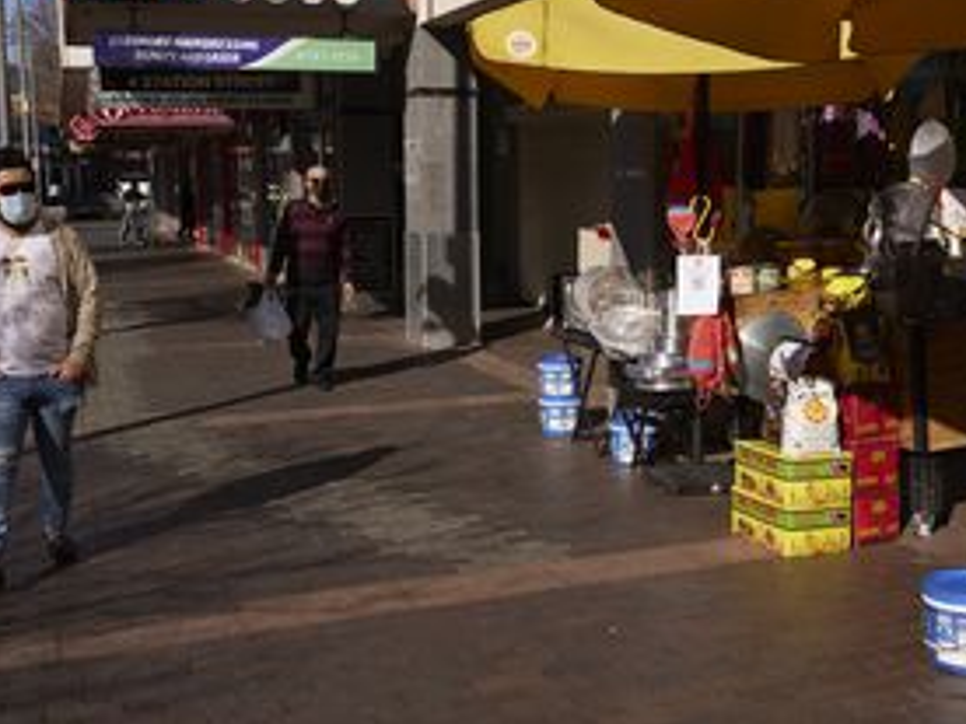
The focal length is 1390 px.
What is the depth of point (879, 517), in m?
6.223
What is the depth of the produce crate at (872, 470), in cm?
619.5
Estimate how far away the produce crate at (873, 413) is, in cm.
617.6
